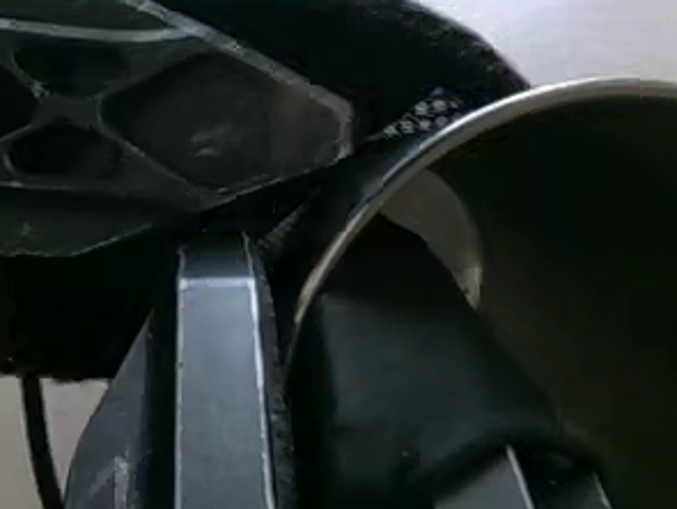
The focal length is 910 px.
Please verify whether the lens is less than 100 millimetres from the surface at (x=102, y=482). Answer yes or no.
Yes.
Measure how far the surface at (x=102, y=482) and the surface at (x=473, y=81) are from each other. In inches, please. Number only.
2.3
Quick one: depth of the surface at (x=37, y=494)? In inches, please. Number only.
7.3
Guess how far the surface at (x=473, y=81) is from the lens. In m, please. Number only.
0.096
